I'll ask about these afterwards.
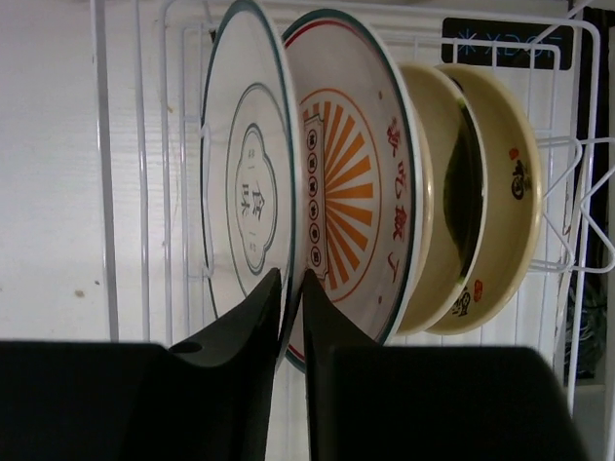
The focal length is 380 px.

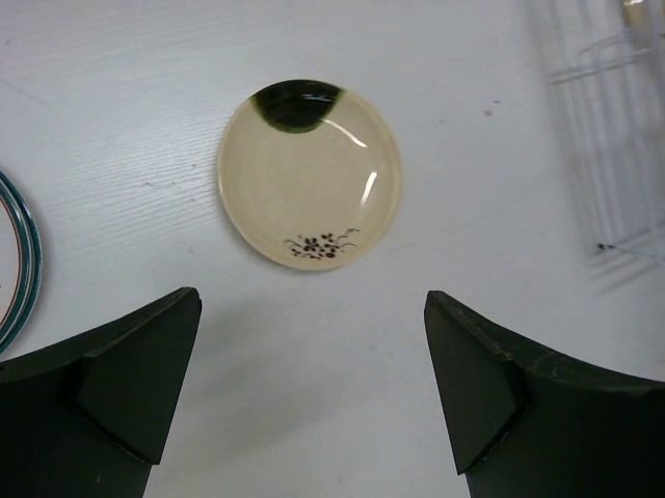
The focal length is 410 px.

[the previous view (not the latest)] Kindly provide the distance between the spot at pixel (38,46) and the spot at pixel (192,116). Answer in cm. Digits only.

11.4

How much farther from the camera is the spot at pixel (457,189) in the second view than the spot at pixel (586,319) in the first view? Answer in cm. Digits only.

6.5

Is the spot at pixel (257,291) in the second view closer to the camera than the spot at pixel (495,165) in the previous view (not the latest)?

No

